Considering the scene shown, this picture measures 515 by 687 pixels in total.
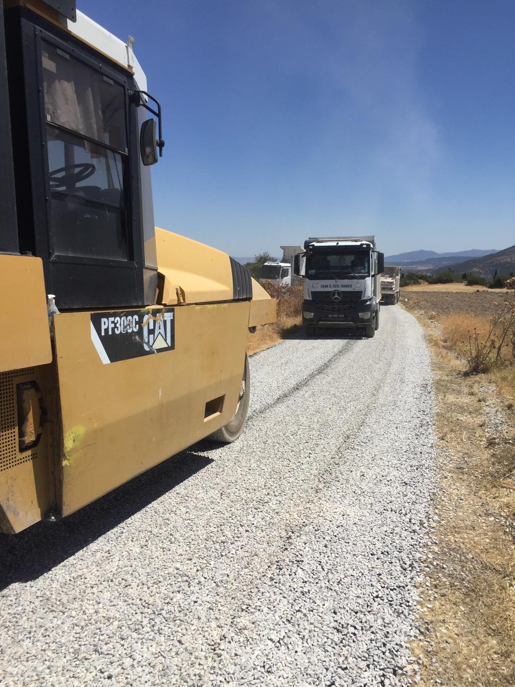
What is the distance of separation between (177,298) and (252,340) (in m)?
10.1

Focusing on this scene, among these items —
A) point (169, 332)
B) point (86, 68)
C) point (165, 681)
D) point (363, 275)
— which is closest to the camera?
point (165, 681)

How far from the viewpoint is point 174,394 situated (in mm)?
3297

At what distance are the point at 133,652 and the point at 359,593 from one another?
50.7 inches

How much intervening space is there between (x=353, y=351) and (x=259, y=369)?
11.1 feet

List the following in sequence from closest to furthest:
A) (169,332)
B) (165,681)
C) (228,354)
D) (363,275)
(165,681) < (169,332) < (228,354) < (363,275)

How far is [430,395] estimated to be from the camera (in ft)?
23.7

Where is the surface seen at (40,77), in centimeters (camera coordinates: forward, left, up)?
(230, 108, 133)

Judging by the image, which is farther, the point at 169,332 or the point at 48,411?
the point at 169,332

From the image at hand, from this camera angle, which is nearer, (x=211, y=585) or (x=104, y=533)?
(x=211, y=585)

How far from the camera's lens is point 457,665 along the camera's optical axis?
85.6 inches

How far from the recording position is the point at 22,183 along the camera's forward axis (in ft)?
7.46

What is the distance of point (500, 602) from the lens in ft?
8.52

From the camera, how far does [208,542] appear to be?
3199mm

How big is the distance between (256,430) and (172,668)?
11.5 feet

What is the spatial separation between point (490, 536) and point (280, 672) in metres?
1.94

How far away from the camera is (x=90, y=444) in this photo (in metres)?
2.55

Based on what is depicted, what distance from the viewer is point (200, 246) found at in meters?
4.33

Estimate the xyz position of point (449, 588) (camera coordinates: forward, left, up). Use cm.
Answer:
(272, -114, -145)

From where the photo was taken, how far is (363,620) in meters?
2.47

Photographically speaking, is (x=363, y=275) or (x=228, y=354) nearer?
(x=228, y=354)

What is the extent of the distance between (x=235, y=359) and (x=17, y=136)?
2513mm

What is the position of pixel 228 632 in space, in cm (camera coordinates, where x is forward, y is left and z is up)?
(237, 15, -149)
